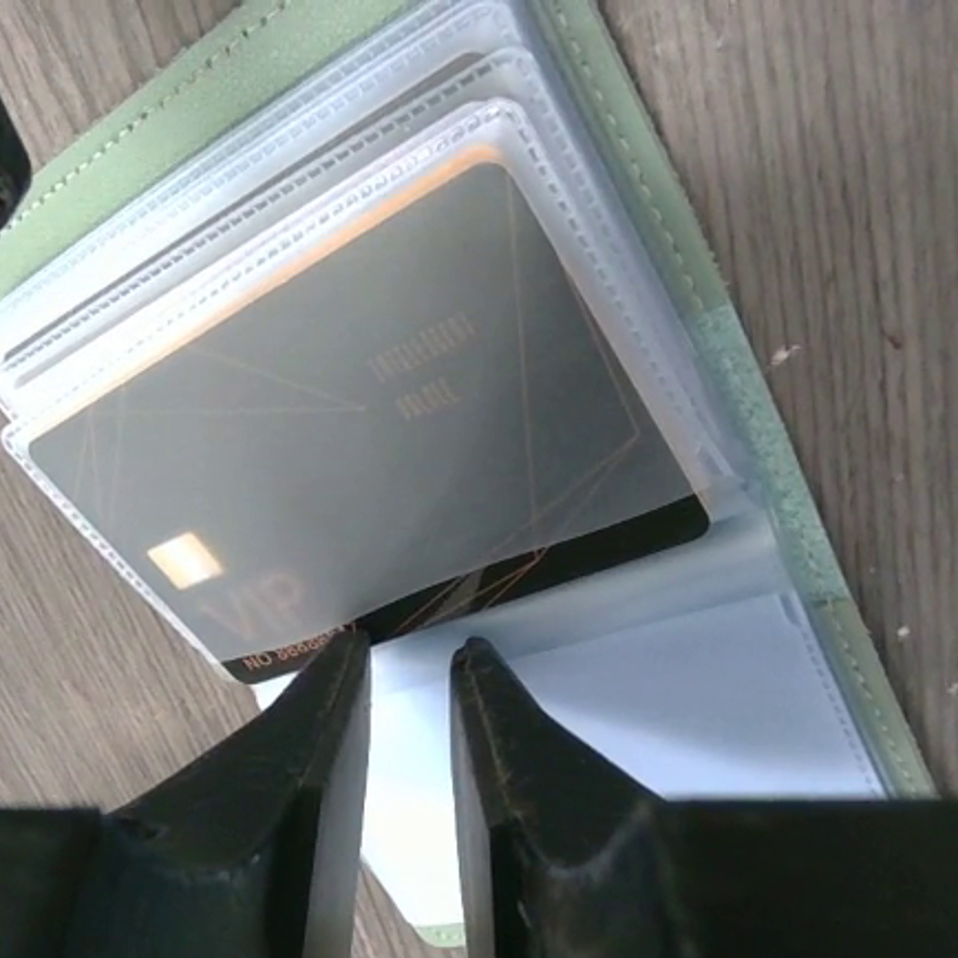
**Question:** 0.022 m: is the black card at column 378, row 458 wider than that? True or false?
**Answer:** True

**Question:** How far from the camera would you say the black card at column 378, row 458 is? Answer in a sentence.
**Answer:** The black card at column 378, row 458 has a depth from the camera of 12.8 cm.

